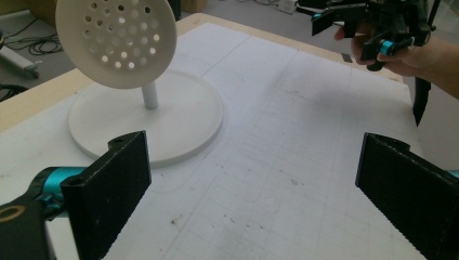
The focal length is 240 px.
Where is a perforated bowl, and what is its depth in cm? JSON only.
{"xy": [138, 24], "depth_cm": 23.2}
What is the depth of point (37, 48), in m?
1.655
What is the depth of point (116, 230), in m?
0.072
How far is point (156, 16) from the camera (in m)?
0.231
